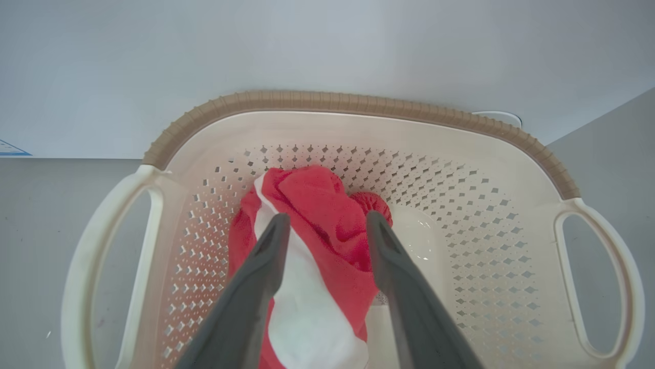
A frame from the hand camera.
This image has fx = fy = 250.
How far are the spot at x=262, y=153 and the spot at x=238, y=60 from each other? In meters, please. Approximately 0.079 m.
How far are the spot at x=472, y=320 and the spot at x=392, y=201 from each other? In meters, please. Approximately 0.137 m.
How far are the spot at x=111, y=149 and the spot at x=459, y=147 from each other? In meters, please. Approximately 0.326 m.
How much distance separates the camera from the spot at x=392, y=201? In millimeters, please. Maybe 288 mm.
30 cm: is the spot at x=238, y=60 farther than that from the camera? no
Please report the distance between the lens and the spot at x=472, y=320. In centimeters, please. 21.5 cm.
